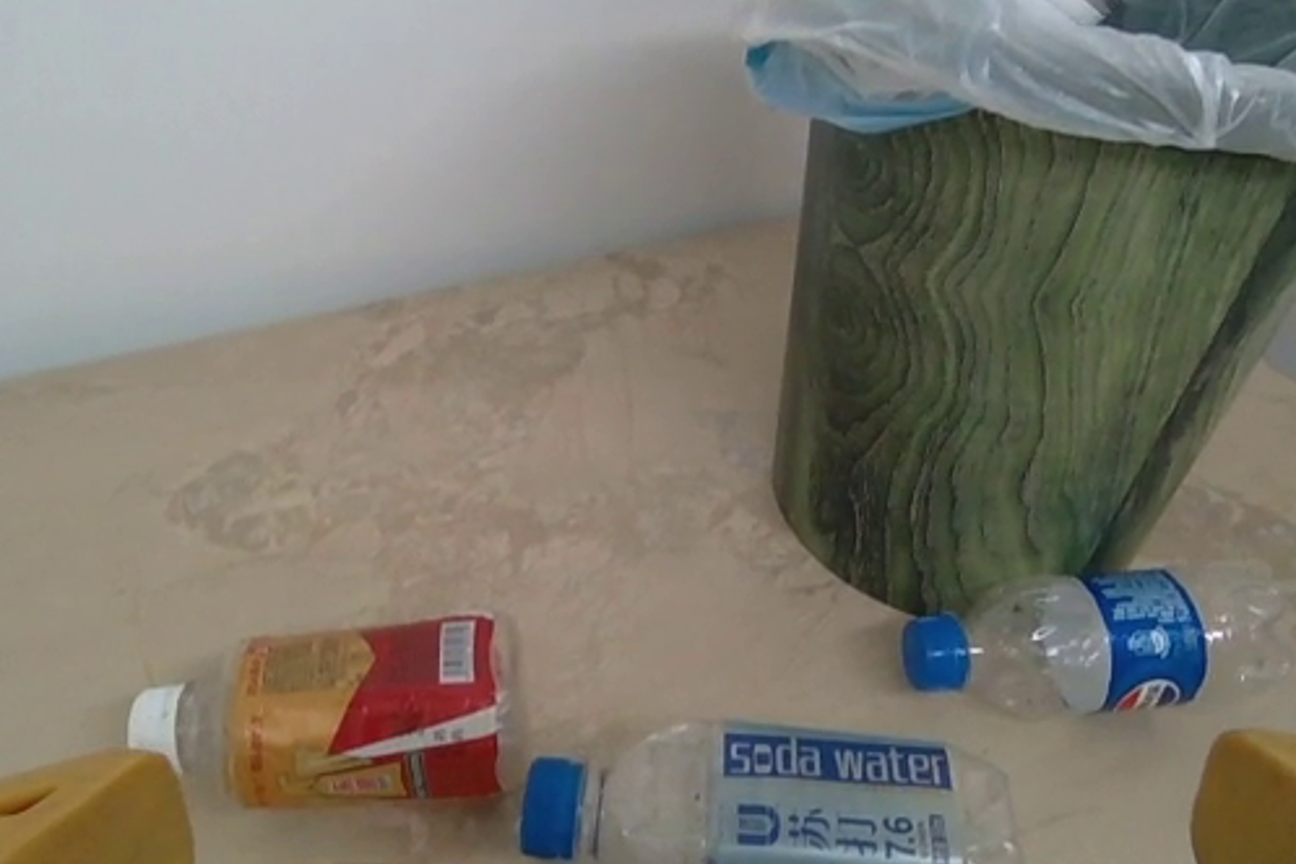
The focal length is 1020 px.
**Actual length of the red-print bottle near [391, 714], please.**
133 mm

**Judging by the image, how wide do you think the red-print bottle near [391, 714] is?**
57 mm

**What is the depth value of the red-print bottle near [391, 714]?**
338 mm

